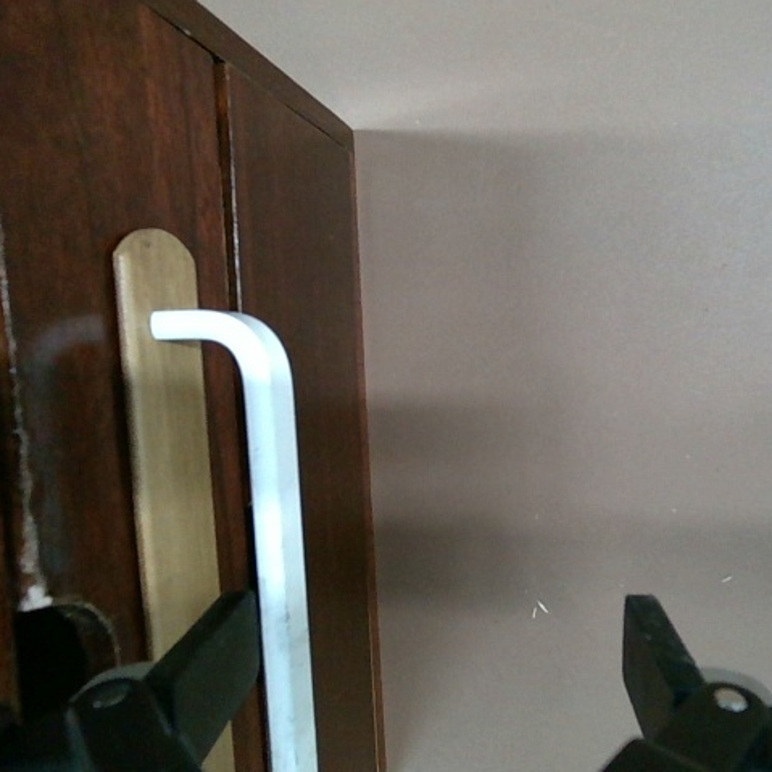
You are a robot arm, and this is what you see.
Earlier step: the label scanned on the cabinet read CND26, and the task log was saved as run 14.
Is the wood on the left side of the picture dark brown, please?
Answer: Yes, the wood on the left is dark brown.
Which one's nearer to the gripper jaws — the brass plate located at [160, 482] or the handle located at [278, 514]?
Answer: the handle
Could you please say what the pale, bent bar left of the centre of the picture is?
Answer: It is a handle.
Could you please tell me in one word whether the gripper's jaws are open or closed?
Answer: Open
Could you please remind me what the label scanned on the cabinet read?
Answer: The label scanned on the cabinet read CND26.
